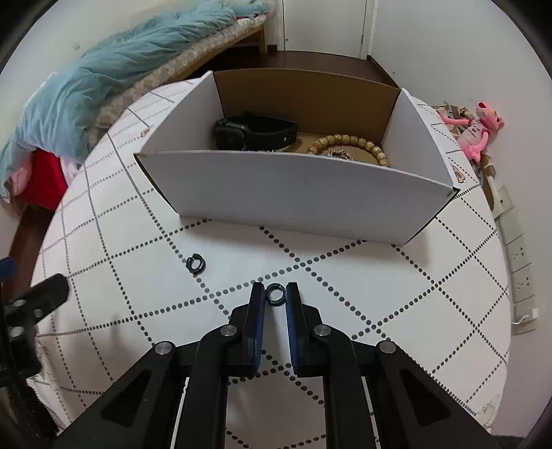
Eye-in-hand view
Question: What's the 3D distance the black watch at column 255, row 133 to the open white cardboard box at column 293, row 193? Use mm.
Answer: 84 millimetres

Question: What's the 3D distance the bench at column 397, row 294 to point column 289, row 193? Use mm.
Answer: 101 millimetres

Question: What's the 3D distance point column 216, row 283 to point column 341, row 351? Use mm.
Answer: 95 millimetres

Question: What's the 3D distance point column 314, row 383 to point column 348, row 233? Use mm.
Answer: 101 millimetres

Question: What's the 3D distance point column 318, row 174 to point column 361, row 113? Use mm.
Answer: 127 millimetres

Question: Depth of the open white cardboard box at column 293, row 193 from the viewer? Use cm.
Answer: 11.3 centimetres

